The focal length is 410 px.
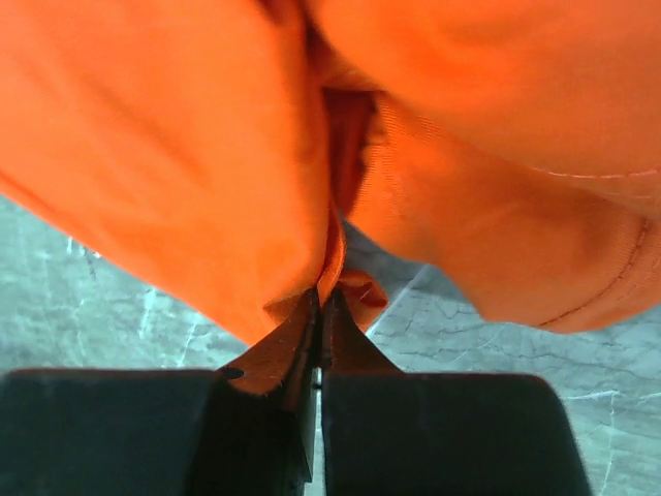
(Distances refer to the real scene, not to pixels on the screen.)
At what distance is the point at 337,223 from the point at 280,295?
38 mm

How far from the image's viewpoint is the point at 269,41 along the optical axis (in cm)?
9.0

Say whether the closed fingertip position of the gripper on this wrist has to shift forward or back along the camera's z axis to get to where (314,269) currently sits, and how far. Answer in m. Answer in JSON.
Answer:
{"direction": "back", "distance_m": 0.020}

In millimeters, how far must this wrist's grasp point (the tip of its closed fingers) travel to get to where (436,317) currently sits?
45

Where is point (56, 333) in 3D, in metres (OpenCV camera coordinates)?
(-0.201, 0.062, 0.286)

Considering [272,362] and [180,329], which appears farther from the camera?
[180,329]

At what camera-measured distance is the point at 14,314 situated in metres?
0.294

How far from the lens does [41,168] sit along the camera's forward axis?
0.185m

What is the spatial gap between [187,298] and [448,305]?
0.392 feet

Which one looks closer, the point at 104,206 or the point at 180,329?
the point at 104,206

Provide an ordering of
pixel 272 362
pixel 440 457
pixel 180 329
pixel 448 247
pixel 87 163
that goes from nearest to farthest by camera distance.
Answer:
pixel 440 457 → pixel 272 362 → pixel 448 247 → pixel 87 163 → pixel 180 329

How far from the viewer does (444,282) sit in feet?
0.486

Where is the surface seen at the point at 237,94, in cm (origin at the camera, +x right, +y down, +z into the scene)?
(-2.6, -3.9, 10.3)

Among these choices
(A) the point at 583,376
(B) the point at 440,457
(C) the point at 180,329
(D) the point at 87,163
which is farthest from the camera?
(C) the point at 180,329

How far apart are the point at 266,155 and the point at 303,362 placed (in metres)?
0.058

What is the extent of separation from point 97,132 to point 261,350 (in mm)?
119

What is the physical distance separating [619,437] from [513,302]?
4.18 inches

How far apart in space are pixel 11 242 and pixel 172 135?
0.178m

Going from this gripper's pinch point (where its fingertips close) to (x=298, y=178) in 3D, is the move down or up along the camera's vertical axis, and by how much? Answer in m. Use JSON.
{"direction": "up", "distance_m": 0.037}

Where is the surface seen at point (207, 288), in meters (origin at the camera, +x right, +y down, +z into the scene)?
(-0.060, 0.019, 0.184)

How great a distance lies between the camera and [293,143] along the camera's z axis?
0.104 meters

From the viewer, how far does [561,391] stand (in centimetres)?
15.6

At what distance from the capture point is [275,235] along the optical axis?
0.133 meters

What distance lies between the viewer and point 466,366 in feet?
0.544

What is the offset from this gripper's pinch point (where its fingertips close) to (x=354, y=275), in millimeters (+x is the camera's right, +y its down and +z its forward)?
(11, -8, 1)

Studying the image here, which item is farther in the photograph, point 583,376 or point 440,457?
point 583,376

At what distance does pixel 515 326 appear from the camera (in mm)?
147
